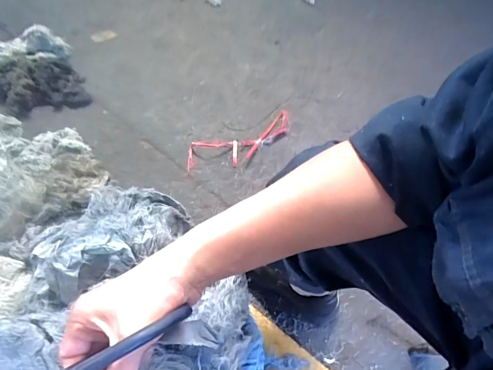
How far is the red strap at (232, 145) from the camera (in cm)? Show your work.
Edge pixels: (187, 164), (288, 128)
True size ≈ 29.4 cm
Size in pixels = sqrt((288 - 187)^2 + (164 - 128)^2) = 107 px
Focal length ≈ 370 px
Depth = focal length * true size / size in pixels = 370 * 29.4 / 107 = 101.7 cm
